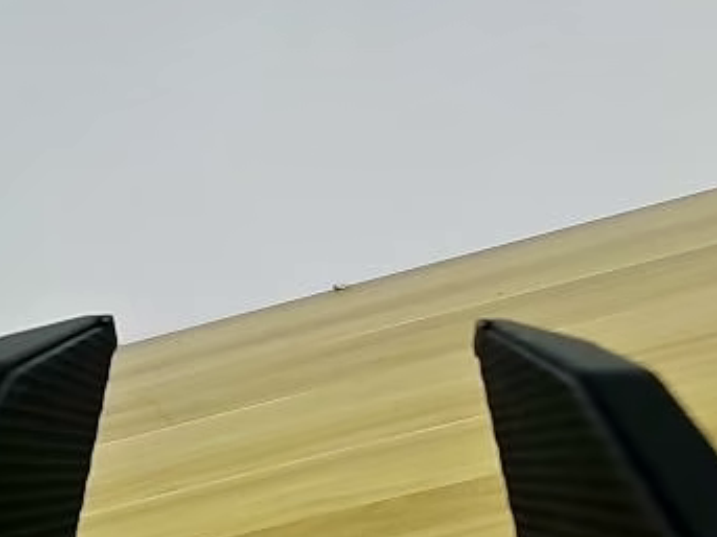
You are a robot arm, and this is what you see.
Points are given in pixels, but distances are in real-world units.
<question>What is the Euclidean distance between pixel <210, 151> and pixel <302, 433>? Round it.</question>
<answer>I get 39 centimeters.</answer>
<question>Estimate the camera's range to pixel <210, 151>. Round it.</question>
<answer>Somewhere near 69 centimeters.</answer>
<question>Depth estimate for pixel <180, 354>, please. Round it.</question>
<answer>I'd say 65 centimeters.</answer>
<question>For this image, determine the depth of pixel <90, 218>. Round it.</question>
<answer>The depth is 69 centimeters.</answer>
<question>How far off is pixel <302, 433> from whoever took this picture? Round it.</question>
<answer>41 centimeters, roughly.</answer>
